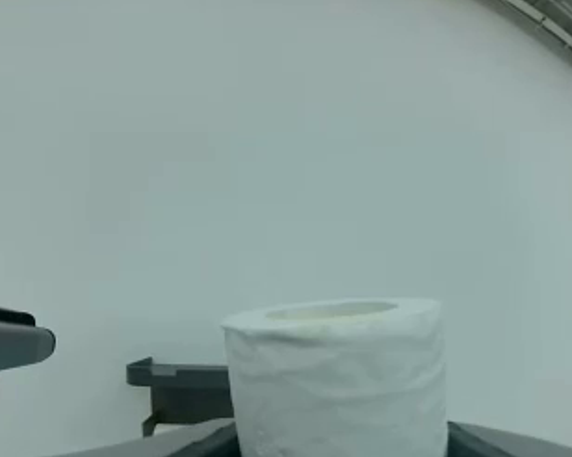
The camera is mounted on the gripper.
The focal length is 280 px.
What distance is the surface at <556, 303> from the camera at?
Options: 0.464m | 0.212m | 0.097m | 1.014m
0.464m
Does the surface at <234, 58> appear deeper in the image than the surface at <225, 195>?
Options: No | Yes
Yes
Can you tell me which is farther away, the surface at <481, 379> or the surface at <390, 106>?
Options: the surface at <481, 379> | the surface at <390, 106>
the surface at <390, 106>
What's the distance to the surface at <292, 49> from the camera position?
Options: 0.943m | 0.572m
0.572m
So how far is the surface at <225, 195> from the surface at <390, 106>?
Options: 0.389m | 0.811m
0.389m
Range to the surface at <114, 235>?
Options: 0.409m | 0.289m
0.409m
